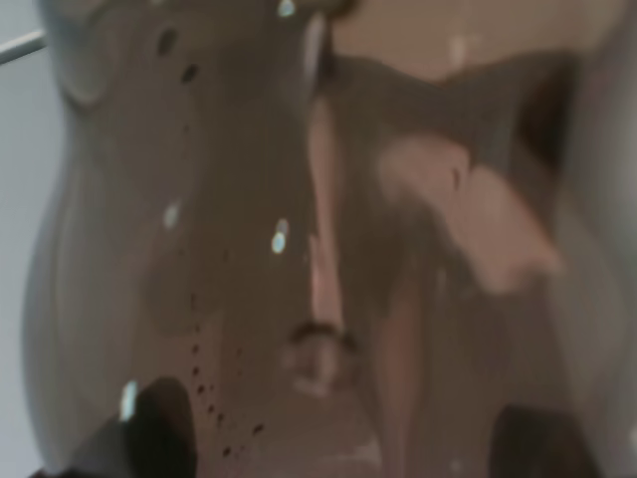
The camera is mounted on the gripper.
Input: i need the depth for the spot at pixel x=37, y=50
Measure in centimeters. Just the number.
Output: 28.9
